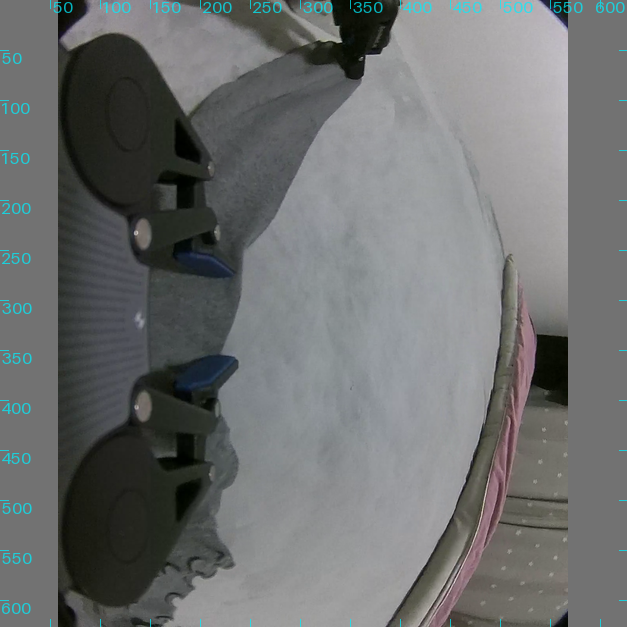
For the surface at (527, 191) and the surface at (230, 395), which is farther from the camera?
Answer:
surface at (527, 191)
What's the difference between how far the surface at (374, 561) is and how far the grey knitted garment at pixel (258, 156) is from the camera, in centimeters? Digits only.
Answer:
12.9
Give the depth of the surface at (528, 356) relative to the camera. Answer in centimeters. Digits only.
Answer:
87.9
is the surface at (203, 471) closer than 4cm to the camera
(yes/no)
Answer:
No.
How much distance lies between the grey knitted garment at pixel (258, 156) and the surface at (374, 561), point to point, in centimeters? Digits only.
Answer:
47.2
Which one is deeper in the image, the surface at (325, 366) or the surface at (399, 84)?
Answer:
surface at (399, 84)
